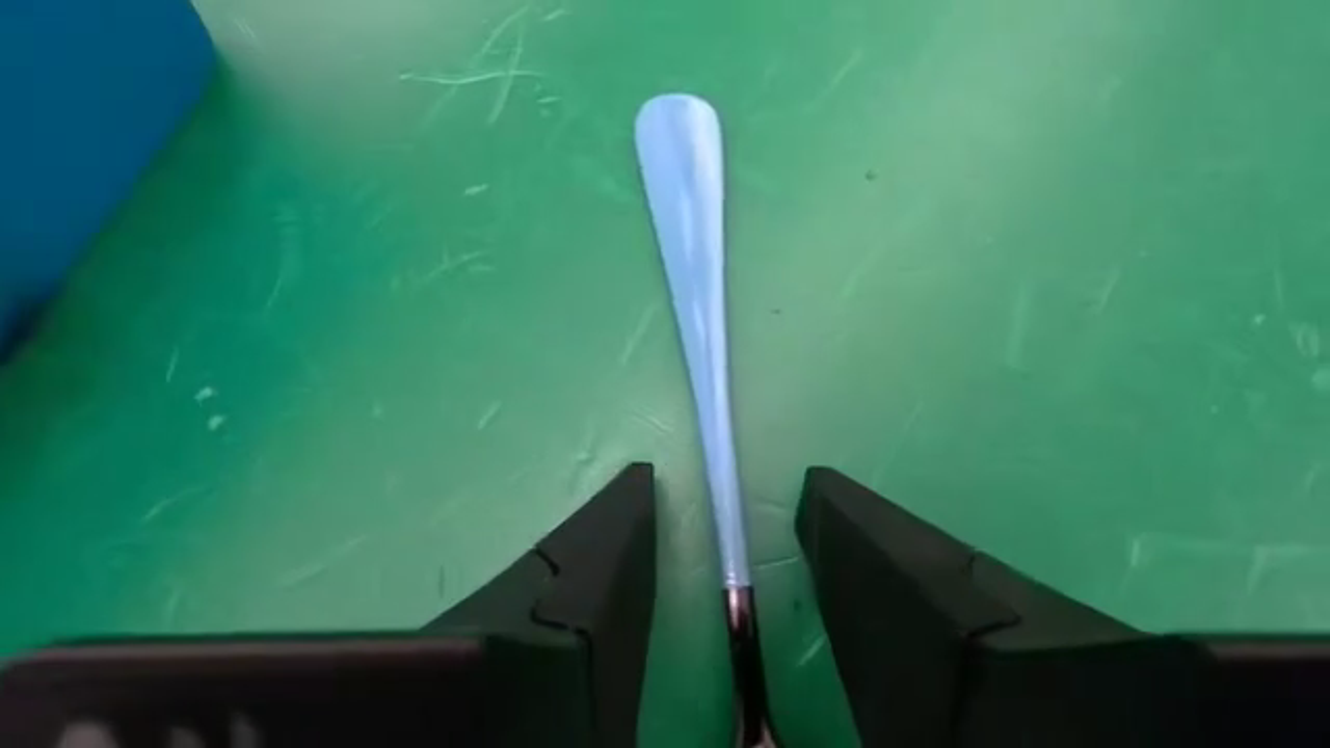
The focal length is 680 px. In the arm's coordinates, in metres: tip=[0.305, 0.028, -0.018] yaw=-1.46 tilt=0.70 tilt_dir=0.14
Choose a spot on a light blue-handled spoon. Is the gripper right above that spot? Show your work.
Light blue-handled spoon: at (697, 271)
Going straight down, the gripper lands at: (734, 497)
Error right in the image: about -0.005 m
Error up in the image: about 0.035 m
Image right, in the arm's axes = (cos(yaw), sin(yaw)) = (cos(-1.46), sin(-1.46)) = (0.111, -0.994)
Image up, in the arm's axes = (-sin(yaw), cos(yaw)) = (0.994, 0.111)
Move = error right * image right + error up * image up = -0.005 * (0.111, -0.994) + 0.035 * (0.994, 0.111) = (0.034, 0.009) m
New position = tip + move = (0.305, 0.028) + (0.034, 0.009) = (0.339, 0.037) m
Length of the move = sqrt(0.034^2 + 0.009^2) = 0.035 m
Lined up (within 0.02 m)? 0.035 >= 0.02, so no
